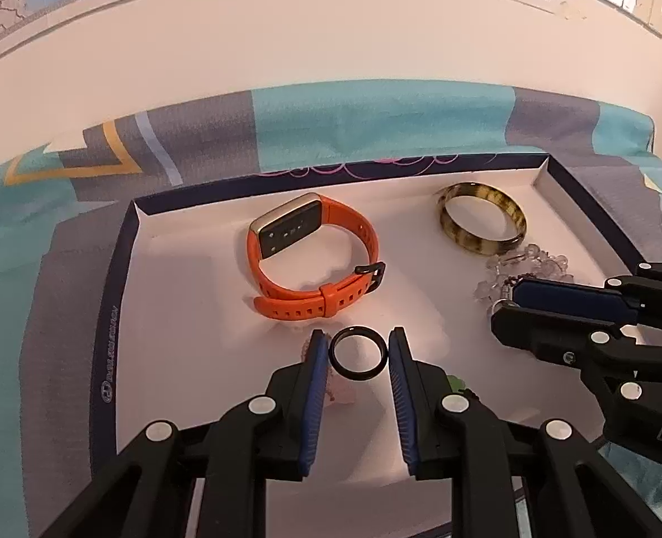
Q1. Relative to the surface at (620, 344), how far back does the surface at (441, 503) sit? Reply in plain English.
A1. 2.8 cm, approximately.

Q2. Relative to the surface at (492, 321), how far back does the surface at (513, 183) sit? Reply in plain English.
A2. 9.8 cm, approximately.

Q3. How much distance separates the camera from the surface at (381, 151)? Reply in plain English.
A3. 28.3 cm or so.

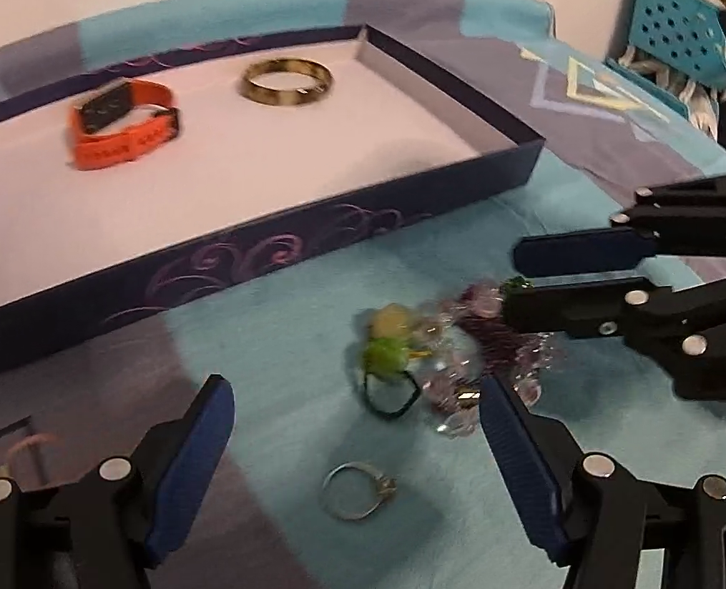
Q4. Relative to the surface at (156, 438), how far back does the surface at (395, 141) sit? Reply in plain English.
A4. 15.5 cm, approximately.

Q5. How much distance separates the camera from the surface at (211, 344)? Reply in plain English.
A5. 14.8 cm or so.

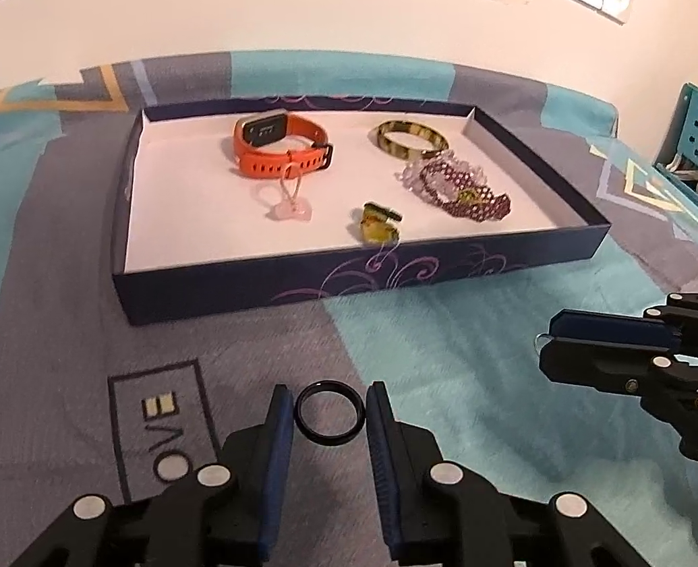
Q6. Relative to the surface at (125, 56), how far back does the surface at (357, 89) sit? Reply in plain English.
A6. 9.5 cm, approximately.

Q7. How much distance separates the camera from the surface at (413, 303)? Reply in plain English.
A7. 20.3 cm or so.

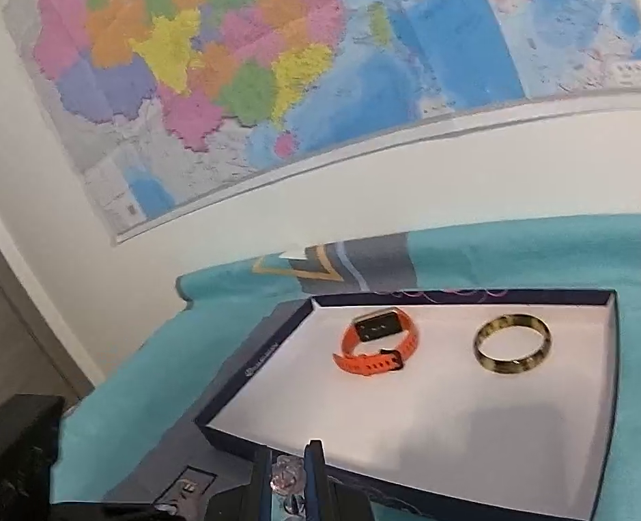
Q8. How much distance separates the camera from the surface at (609, 444)? Reply in plain English.
A8. 15.3 cm or so.

